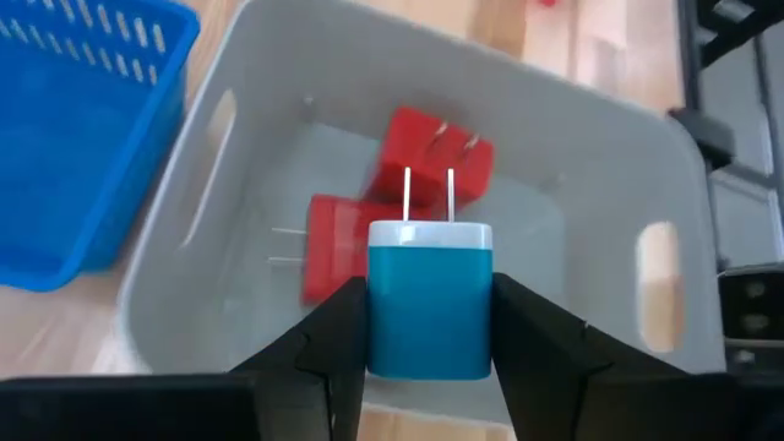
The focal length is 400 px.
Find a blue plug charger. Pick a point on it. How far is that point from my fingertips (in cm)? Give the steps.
Where the fingertips would meet: at (431, 294), depth ≈ 11.0 cm
Blue plug charger: at (429, 256), depth ≈ 9.4 cm
Forward = object depth - fingertip depth = 9.4 - 11.0 = -1.6 cm
Right of the fingertips ≈ -0.2 cm
Down from the fingertips ≈ -1.2 cm
Straight-line distance = √(forward² + right² + down²) = √((-1.6)² + (-0.2)² + (-1.2)²) = 2.0 cm
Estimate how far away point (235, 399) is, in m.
0.035
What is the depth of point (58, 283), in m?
0.117
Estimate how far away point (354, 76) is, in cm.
17.6
